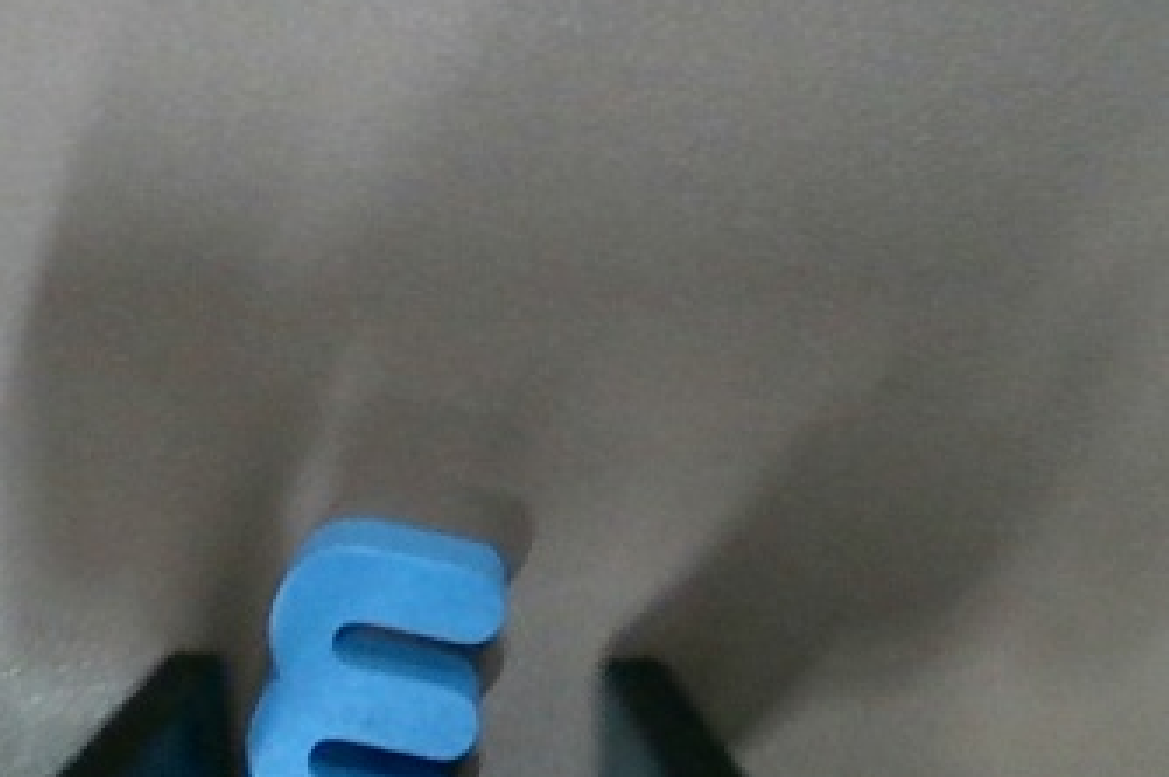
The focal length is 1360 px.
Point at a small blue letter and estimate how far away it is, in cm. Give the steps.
Pixel: (369, 715)
Opposite edges: (273, 671), (478, 716)
Size in the image = √((478 − 273)² + (716 − 671)²) = 210 px
True size ≈ 2.2 cm
Depth = focal length × true size / size in the image = 1360 × 2.2 / 210 = 14.2 cm
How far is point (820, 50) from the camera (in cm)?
13.8
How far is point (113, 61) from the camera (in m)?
0.141
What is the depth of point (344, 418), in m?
0.147
